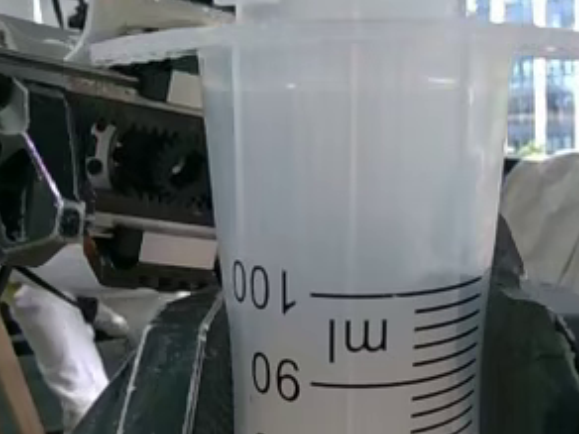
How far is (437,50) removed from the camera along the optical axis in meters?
0.08

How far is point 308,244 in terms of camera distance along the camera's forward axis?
0.08 m

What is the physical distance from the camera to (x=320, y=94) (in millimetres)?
80

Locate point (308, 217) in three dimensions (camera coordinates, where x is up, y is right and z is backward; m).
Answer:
(0.000, 0.002, -0.083)

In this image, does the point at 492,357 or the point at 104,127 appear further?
the point at 104,127

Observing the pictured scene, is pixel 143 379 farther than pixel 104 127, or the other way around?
pixel 104 127

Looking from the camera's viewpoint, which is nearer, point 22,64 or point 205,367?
point 205,367

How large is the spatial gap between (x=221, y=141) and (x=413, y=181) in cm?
2.2

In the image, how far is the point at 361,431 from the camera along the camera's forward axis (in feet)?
0.28

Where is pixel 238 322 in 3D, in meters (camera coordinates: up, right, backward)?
(-0.012, -0.006, -0.091)

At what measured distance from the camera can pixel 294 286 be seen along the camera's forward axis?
0.280ft

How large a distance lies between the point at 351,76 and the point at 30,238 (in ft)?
0.34

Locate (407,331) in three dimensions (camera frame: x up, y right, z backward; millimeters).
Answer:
(-12, 13, -85)

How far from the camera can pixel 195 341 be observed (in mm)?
81

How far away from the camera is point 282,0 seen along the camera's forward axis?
0.08 metres

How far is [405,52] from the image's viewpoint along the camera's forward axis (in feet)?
0.26

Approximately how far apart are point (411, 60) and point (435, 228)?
0.058ft

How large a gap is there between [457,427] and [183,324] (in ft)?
0.11

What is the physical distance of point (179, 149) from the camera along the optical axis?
175 millimetres

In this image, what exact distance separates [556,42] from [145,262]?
109 mm

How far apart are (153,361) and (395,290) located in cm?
2.6
